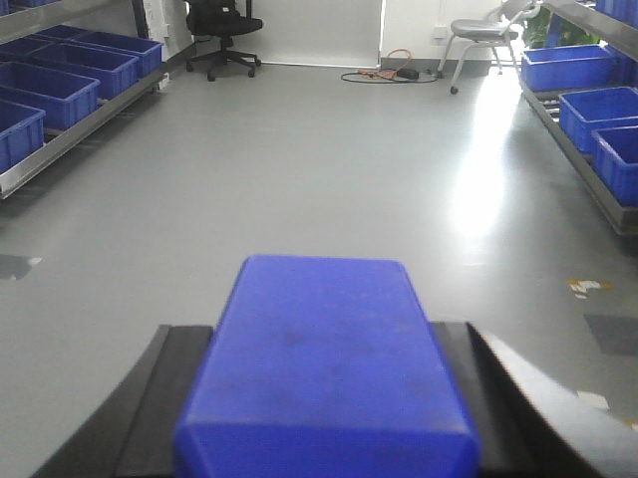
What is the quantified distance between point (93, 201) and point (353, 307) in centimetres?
232.8

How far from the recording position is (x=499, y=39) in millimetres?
3443

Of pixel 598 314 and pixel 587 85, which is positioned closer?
pixel 598 314

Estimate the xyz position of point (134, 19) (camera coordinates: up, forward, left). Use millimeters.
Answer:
(1372, 3349, 1231)

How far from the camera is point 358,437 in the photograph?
69 millimetres

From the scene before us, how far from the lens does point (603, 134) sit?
189.0cm

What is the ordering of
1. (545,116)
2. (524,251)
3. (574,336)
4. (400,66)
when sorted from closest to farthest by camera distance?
(574,336) < (524,251) < (545,116) < (400,66)

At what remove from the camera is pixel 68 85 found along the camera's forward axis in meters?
2.550

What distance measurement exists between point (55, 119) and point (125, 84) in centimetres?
65.7

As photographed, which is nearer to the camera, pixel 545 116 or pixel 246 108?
pixel 545 116

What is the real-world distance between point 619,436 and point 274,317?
0.059 meters

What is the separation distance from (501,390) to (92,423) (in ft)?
0.228

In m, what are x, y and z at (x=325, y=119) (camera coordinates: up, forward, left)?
(0.654, 3.105, -0.053)

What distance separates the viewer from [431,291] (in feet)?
5.393

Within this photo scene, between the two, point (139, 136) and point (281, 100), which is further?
point (281, 100)

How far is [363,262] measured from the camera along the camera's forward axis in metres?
0.116

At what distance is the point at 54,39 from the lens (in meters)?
2.983

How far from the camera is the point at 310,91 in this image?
3605 millimetres

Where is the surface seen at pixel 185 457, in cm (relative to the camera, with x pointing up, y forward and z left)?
(-3.2, 6.8, 1.8)

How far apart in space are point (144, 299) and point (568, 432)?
1685 mm

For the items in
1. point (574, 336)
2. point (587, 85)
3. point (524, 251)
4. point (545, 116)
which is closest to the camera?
point (574, 336)

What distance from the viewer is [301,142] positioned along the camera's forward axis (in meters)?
2.760

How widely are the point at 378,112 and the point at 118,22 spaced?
185.2 cm
